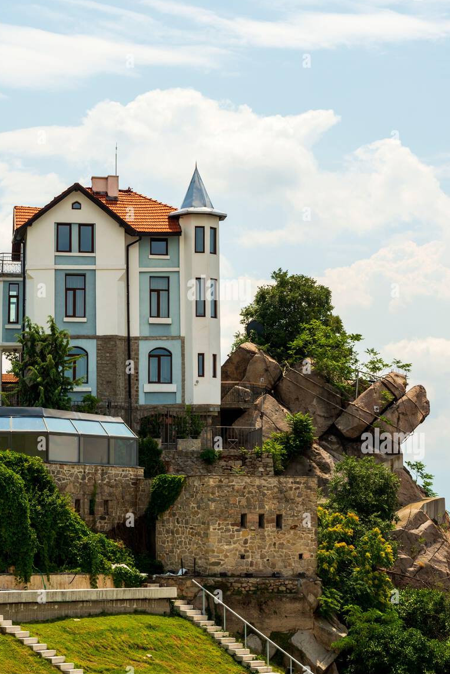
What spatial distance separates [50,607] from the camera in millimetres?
37693

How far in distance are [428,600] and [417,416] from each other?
16.0 meters

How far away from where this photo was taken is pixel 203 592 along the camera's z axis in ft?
142

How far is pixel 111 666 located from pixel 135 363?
1016 inches

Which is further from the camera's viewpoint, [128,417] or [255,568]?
[128,417]

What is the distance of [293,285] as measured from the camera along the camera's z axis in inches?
2804

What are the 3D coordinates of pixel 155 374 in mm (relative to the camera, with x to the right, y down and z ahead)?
(-3303, 1756, 59455)

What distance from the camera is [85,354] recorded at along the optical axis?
2319 inches

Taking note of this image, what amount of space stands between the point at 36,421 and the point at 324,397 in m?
19.4

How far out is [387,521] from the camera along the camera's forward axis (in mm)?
53122

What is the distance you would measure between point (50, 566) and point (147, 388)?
728 inches

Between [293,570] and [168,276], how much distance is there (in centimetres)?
1937

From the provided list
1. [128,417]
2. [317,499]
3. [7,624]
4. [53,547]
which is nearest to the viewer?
[7,624]

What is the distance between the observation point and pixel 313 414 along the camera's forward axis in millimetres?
60175

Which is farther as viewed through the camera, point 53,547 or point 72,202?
point 72,202

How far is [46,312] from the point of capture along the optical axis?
59.1m

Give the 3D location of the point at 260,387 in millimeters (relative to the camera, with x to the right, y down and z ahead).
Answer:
(1731, 2432, 61083)

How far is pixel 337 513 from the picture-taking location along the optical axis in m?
49.7

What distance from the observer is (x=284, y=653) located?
1658 inches

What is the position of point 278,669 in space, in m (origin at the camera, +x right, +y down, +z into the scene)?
(1.76, 10.87, 41.21)

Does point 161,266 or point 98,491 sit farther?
point 161,266

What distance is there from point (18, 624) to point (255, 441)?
71.9 ft

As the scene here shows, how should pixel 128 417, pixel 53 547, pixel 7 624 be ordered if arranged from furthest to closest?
1. pixel 128 417
2. pixel 53 547
3. pixel 7 624
